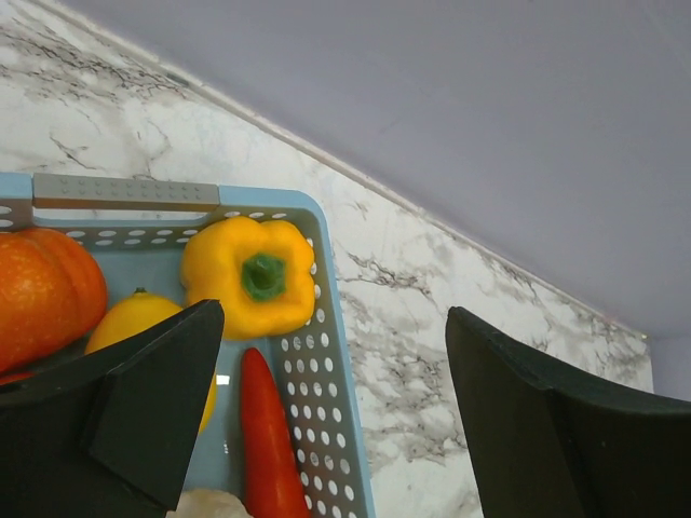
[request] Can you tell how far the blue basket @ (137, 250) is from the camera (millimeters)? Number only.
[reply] 264
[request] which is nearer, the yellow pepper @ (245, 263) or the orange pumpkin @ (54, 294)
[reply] orange pumpkin
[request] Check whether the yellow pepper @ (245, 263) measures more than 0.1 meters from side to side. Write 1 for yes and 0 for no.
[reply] 0
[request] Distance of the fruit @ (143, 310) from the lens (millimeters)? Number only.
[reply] 211
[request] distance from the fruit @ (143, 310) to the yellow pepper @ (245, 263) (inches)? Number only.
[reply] 2.2
